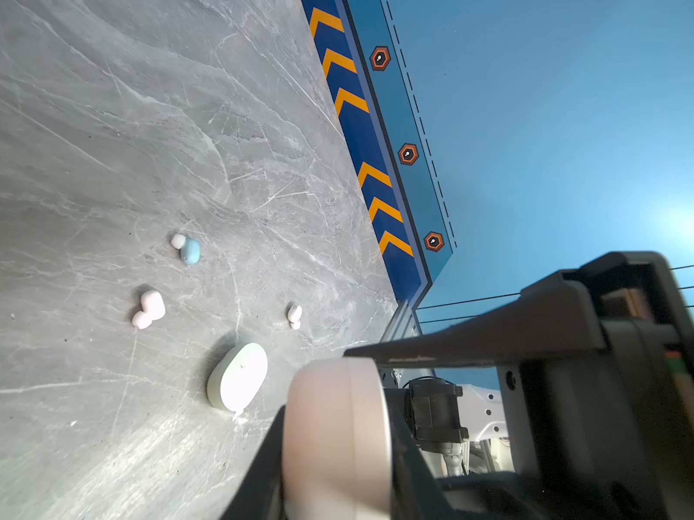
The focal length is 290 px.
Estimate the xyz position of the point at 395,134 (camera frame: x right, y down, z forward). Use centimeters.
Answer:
(10.9, -26.4, 65.5)

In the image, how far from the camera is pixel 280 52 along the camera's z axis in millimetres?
472

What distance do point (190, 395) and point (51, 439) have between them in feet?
0.28

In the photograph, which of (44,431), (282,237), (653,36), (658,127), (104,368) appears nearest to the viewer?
(44,431)

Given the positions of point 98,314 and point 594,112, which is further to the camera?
point 594,112

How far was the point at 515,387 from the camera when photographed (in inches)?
5.07

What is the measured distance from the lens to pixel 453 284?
0.71 metres

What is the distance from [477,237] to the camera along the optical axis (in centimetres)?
65.7

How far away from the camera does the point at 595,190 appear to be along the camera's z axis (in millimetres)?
558

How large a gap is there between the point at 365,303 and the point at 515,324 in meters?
0.47

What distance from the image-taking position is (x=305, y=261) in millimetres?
417

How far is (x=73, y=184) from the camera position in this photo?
0.655 feet

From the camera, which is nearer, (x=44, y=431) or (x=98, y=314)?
(x=44, y=431)

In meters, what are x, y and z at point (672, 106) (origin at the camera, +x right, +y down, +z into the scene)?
(0.530, -0.235, 0.488)

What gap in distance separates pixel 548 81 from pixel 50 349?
0.74m

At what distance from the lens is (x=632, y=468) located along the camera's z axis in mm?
81

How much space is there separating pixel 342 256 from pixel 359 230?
10.4 cm

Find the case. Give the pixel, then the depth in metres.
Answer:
[338,432], 0.070 metres
